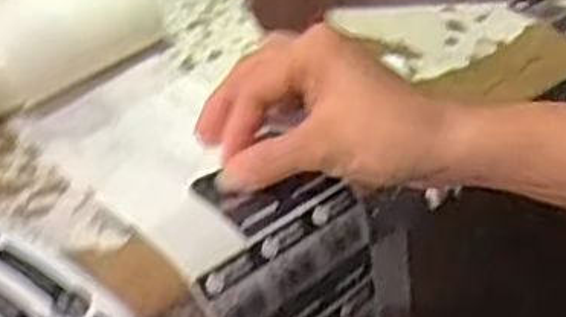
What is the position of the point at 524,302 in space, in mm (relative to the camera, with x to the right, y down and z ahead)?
(278, 167, 1037)

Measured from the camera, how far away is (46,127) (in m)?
0.499

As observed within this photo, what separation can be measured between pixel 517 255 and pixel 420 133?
24.53 inches

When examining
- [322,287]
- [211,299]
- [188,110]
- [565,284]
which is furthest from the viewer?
[565,284]

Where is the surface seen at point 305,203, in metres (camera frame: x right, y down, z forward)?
(0.011, 0.022, 0.444)

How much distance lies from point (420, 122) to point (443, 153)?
0.058ft

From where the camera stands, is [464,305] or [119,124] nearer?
[119,124]

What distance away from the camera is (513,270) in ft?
3.318

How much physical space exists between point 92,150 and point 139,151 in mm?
24

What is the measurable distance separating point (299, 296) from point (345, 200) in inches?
2.08

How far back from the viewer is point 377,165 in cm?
42.0

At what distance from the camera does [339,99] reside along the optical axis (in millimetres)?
424

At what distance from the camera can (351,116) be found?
422 mm

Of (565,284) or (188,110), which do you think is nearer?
(188,110)

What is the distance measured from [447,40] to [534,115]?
0.163 m

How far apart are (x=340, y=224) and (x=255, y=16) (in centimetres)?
17.0

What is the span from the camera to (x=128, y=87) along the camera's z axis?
0.525 m

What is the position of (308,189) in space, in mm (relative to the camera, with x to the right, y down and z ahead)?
(13, 15, 444)

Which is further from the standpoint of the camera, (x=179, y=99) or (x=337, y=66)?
(x=179, y=99)

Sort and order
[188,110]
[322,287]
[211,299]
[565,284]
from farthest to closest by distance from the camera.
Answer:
[565,284]
[188,110]
[322,287]
[211,299]

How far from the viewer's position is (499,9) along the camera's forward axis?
0.589 metres

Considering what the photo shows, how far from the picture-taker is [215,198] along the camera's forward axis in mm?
451

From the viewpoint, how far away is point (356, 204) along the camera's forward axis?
46.1cm
